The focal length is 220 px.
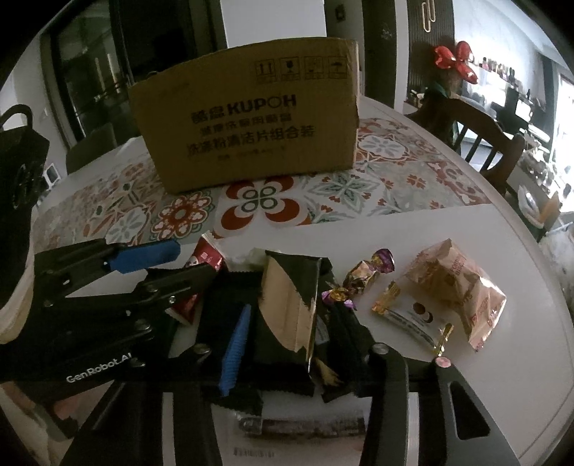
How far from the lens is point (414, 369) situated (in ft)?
0.215

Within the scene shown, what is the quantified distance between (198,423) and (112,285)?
198mm

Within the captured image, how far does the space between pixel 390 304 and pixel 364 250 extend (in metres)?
0.052

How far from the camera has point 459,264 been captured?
0.106m

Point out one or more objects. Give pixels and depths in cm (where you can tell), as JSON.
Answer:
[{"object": "worktop", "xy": [526, 370]}, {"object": "black-and-gold snack bag", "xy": [290, 304], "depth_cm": 12.2}, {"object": "crinkled pink-tan biscuit bag", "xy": [462, 287], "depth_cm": 9.8}, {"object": "red bow", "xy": [454, 60]}, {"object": "patterned tile-print mat", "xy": [377, 186], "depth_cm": 22.0}]

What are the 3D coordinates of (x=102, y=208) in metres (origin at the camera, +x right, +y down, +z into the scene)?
(-0.322, -0.065, 0.273)

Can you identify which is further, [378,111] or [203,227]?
[378,111]

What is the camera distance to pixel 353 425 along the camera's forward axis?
0.080 meters

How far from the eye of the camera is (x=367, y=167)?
24.5 centimetres

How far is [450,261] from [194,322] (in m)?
0.173

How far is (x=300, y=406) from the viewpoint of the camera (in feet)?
0.325

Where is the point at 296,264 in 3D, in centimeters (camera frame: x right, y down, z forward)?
(0.4, 1.1, 14.1)

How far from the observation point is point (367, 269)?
13.2 cm

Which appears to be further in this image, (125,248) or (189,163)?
(189,163)

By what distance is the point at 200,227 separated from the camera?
204 mm

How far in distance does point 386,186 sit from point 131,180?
1.359 feet

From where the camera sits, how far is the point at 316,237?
18.1 cm

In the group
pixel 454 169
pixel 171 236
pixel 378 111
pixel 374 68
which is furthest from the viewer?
pixel 374 68
